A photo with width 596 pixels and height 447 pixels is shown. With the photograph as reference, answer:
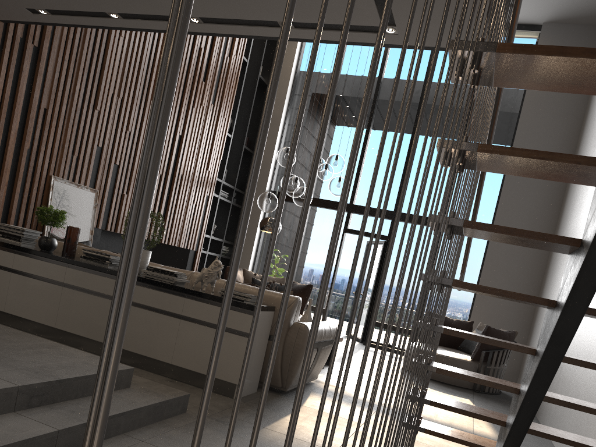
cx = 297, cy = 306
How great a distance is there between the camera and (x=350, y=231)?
9.63 metres

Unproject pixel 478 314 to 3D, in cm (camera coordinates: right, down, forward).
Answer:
(308, 14, 870)

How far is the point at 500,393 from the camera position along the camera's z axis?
696 centimetres

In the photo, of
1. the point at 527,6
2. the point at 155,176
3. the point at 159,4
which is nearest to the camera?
the point at 155,176

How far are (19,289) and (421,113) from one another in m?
4.33

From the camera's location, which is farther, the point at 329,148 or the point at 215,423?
the point at 329,148

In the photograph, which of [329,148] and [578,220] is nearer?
[578,220]

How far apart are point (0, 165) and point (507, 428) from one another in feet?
16.6

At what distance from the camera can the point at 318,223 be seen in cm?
994

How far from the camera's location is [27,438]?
1999 mm

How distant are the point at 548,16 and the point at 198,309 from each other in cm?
806

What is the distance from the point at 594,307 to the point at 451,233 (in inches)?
113

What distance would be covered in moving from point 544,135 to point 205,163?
560 cm

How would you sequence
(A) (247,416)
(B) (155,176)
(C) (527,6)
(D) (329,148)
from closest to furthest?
(B) (155,176) < (A) (247,416) < (C) (527,6) < (D) (329,148)

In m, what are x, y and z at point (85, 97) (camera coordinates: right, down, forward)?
(-2.39, -2.35, 5.74)

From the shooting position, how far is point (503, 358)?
6.80 meters

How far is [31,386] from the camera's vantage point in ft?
7.50

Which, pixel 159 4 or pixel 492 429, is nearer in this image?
pixel 159 4

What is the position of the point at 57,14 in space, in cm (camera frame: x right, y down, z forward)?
(-199, -243, 423)

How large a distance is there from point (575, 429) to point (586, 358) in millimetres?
600

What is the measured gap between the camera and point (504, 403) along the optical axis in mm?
6265

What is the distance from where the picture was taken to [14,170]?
514 centimetres

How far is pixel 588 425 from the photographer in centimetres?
360
